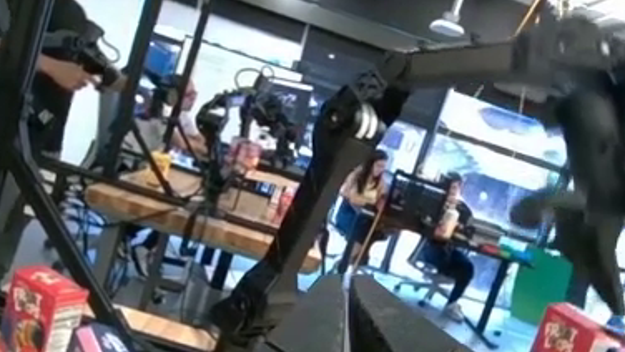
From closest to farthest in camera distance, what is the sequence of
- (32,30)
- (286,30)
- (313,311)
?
(313,311) < (32,30) < (286,30)

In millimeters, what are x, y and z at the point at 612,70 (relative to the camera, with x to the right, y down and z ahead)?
(263, -92, 479)

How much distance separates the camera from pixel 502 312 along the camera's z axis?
16.116 ft

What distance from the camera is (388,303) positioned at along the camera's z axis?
89mm

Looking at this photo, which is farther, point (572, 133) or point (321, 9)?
point (321, 9)

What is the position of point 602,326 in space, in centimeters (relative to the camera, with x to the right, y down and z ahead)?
(26.5, 13.8, 48.4)

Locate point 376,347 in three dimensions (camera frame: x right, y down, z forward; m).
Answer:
(0.009, 0.025, 0.078)

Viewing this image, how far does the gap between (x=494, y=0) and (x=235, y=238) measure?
3.97 m

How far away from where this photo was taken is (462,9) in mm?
4892

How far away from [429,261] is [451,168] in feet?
2.72

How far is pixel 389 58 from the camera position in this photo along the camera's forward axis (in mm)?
631

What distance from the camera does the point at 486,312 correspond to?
15.671 ft

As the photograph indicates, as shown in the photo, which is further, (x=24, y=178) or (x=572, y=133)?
(x=24, y=178)

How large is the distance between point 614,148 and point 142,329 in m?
0.68

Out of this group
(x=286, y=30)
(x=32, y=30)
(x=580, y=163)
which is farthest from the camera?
(x=286, y=30)

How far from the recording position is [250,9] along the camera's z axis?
15.764 feet

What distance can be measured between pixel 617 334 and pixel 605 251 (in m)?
0.12

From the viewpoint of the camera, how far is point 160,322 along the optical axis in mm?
870

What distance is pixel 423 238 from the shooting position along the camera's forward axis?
4.53 m

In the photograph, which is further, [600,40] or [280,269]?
[280,269]

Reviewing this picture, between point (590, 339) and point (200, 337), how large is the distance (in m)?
0.59

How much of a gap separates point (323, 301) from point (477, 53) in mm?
523

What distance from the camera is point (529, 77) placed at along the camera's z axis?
52.4 centimetres
